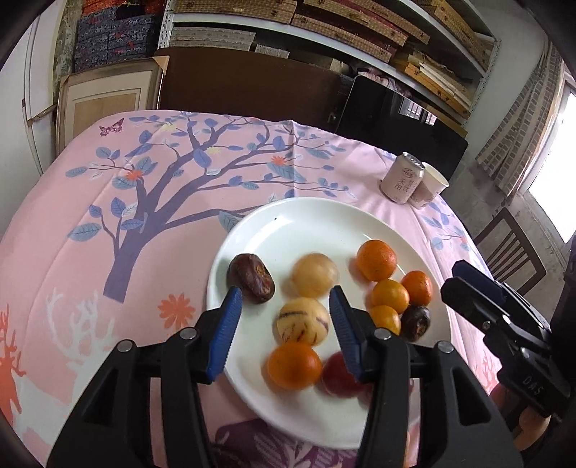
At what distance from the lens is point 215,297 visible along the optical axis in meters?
0.145

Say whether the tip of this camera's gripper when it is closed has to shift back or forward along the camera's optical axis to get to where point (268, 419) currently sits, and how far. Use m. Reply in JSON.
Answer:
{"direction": "back", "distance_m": 0.032}

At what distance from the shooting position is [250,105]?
896mm

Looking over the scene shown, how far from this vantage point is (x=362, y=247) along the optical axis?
22.2 cm

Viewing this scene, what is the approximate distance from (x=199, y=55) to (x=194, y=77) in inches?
4.26

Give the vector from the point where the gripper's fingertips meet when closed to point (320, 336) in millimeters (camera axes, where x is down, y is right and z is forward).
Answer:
(37, 26, 17)

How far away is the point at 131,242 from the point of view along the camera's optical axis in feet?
0.604

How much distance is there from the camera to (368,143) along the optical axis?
1.020 metres

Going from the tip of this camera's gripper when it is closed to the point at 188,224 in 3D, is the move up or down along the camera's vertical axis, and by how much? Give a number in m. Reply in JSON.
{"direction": "up", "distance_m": 0.048}

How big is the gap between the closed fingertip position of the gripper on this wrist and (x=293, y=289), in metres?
0.071

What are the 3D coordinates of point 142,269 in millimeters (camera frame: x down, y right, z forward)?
(29, -131, 172)

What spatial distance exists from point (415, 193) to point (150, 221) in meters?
0.461

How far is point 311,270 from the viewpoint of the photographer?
187 millimetres

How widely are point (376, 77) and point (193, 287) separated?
4.233ft

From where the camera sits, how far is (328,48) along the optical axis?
791 mm

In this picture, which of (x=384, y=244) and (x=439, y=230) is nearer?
(x=384, y=244)

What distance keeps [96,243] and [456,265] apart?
0.340 meters

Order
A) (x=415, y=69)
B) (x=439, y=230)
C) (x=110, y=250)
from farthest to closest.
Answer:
(x=415, y=69) > (x=439, y=230) > (x=110, y=250)

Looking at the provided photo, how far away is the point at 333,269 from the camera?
0.192 meters

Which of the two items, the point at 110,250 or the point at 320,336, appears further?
the point at 110,250

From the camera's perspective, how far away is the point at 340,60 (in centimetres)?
85.6

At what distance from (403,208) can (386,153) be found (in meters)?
0.263

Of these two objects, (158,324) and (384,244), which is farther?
(384,244)

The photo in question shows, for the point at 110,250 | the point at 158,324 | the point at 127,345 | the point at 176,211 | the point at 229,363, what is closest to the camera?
the point at 127,345

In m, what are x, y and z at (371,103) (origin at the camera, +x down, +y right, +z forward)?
(-0.646, 0.420, 0.869)

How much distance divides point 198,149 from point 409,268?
0.354 metres

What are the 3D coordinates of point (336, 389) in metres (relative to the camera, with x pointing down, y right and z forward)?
(0.108, 0.036, 0.127)
